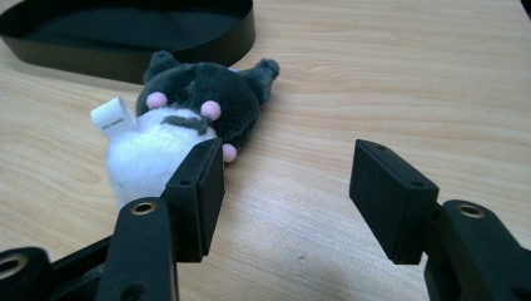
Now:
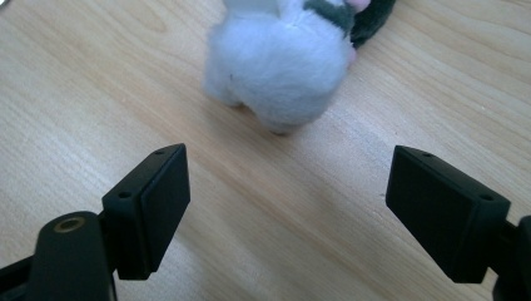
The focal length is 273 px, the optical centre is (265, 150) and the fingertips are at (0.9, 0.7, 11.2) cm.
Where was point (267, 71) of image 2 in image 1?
[139, 168]
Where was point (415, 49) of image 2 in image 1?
[296, 137]
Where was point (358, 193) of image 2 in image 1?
[277, 263]
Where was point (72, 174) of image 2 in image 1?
out of view
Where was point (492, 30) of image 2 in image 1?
[350, 109]
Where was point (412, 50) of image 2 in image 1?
[294, 138]
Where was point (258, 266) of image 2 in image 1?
out of view
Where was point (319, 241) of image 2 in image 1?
out of view
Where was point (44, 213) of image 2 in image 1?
out of view
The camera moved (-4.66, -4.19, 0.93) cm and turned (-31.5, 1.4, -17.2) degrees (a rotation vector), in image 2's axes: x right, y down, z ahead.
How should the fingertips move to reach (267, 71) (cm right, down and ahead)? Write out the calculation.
Same point in image 1: (139, 168)
Lens distortion: small
Without the rotation = (139, 168) rotated by (31.5, -1.4, 17.2) degrees = (134, -42)
Shift in x = 134 - 267 = -133 px
Pixels from centre = 134 - 265 = -131 px
Depth = (focal length · move right - pixels from centre · move ahead) / shift = (273 · (-4.66) - (-131) · 0.93) / (-133) = (-1272.18 - (-121.83)) / (-133) = -1150.35 / (-133) = 8.6 cm
Right of the camera = (x - centre x) · depth / focal length = (267 - 265) · 8.6 / 273 = 0.1 cm
Down from the camera = (y - centre y) · depth / focal length = (71 - 150) · 8.6 / 273 = -2.5 cm
From the fingertips = (right, down, depth) - fingertips = (0.1, -2.5, 8.6) - (0.9, 0.7, 11.2) = (-0.8, -3.2, -2.6) cm
Between the fingers? no
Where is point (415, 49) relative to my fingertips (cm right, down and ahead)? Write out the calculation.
Same point in image 1: (296, 137)
Lens distortion: small
Without the rotation = (296, 137) rotated by (31.5, -1.4, 17.2) degrees = (323, -21)
Shift in x = 323 - 415 = -92 px
Pixels from centre = 323 - 265 = 58 px
Depth = (focal length · move right - pixels from centre · move ahead) / shift = (273 · (-4.66) - 58 · 0.93) / (-92) = (-1272.18 - 53.94) / (-92) = -1326.12 / (-92) = 14.4 cm
Right of the camera = (x - centre x) · depth / focal length = (415 - 265) · 14.4 / 273 = 7.9 cm
Down from the camera = (y - centre y) · depth / focal length = (49 - 150) · 14.4 / 273 = -5.3 cm
From the fingertips = (right, down, depth) - fingertips = (7.9, -5.3, 14.4) - (0.9, 0.7, 11.2) = (7.0, -6.0, 3.2) cm
Between the fingers? no
